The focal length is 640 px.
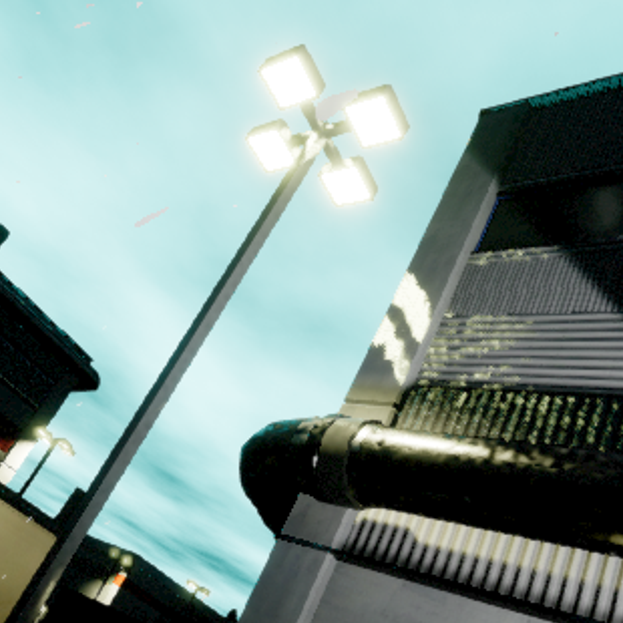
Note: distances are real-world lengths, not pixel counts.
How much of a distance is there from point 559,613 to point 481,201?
7693 mm

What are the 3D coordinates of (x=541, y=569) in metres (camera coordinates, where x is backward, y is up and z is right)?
(-7.53, -3.01, 2.61)

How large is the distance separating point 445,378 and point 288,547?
11.6 feet

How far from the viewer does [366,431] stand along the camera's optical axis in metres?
8.14

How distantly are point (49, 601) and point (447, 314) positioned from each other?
64.5m

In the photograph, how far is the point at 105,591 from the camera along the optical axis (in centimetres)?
5775

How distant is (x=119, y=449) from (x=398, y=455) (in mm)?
3236

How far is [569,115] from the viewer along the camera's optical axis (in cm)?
1356

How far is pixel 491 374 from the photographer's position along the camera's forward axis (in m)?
9.91

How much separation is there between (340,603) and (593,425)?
3945 millimetres

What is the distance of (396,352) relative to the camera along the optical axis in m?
10.9

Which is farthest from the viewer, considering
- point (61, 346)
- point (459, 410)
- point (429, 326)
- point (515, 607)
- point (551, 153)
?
point (61, 346)

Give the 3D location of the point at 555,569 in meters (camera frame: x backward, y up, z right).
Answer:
(-7.46, -2.98, 2.73)

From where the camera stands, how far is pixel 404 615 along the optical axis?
778cm

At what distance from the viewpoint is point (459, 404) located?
9.77 meters

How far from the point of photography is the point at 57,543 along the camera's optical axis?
607cm

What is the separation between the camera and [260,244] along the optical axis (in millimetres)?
8565

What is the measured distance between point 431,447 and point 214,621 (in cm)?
6934

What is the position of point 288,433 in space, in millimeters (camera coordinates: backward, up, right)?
(-8705, -1703, -338)

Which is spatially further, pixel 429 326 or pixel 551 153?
pixel 551 153

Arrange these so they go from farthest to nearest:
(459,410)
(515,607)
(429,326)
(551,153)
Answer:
1. (551,153)
2. (429,326)
3. (459,410)
4. (515,607)

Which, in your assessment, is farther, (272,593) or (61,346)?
(61,346)

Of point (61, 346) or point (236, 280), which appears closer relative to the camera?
point (236, 280)
